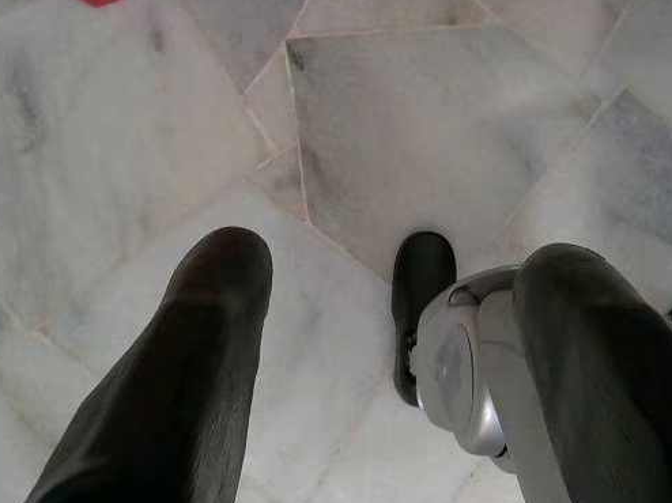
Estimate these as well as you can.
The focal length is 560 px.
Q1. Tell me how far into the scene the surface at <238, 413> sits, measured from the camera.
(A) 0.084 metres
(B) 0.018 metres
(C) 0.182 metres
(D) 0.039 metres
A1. A

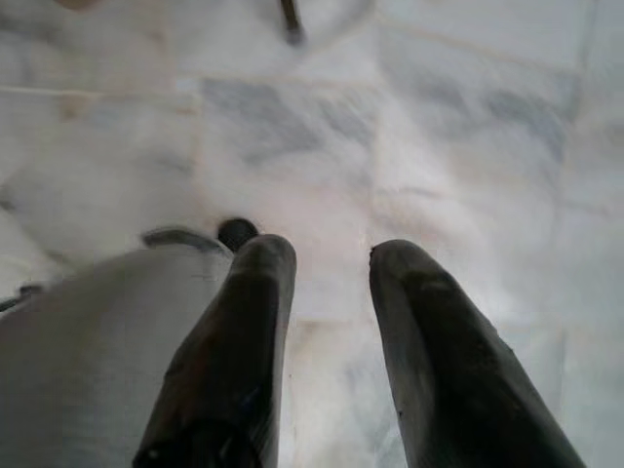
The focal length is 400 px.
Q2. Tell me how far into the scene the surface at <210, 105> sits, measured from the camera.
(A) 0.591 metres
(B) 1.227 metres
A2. A

